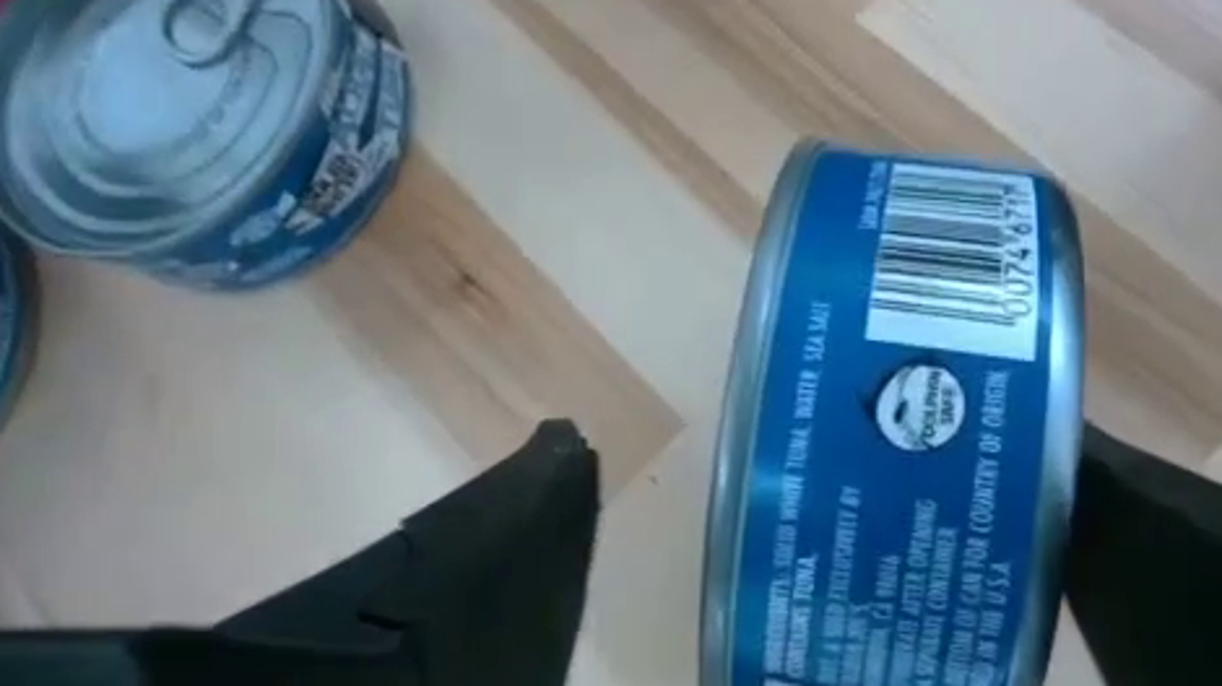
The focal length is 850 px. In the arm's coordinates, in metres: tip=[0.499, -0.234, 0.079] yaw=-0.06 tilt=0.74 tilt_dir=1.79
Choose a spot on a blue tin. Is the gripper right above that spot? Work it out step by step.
Blue tin: at (900, 453)
Spot straight below the gripper: (815, 463)
Gap right in the picture ≈ 0.013 m
Gap up in the picture ≈ -0.005 m
Picture right, in the arm's axes = (cos(yaw), sin(yaw)) = (cos(-0.06), sin(-0.06)) = (0.998, -0.060)
Picture up, in the arm's axes = (-sin(yaw), cos(yaw)) = (0.060, 0.998)
Move = gap right * picture right + gap up * picture up = 0.013 * (0.998, -0.060) + (-0.005) * (0.060, 0.998) = (0.013, -0.006) m
Target = tip + move = (0.499, -0.234) + (0.013, -0.006) = (0.512, -0.240) m
Length of the move = sqrt(0.013^2 + (-0.006)^2) = 0.014 m
Lined up (within 0.02 m)? 0.014 < 0.02, so yes
